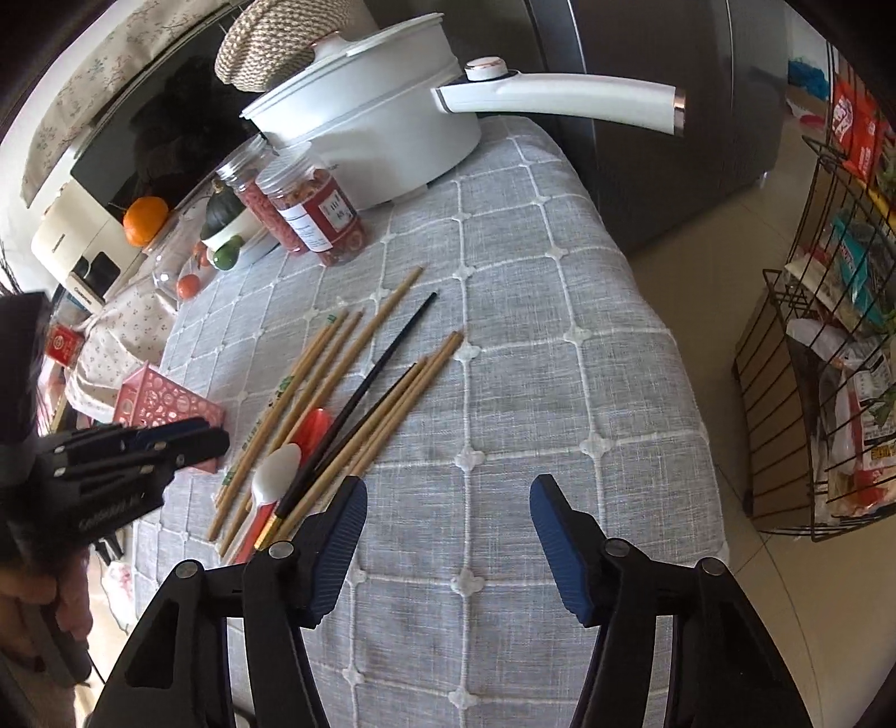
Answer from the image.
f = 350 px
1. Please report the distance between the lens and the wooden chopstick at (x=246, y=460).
About 24.4 centimetres
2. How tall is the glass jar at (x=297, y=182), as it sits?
About 11.5 centimetres
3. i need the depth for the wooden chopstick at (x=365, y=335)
About 25.5 centimetres
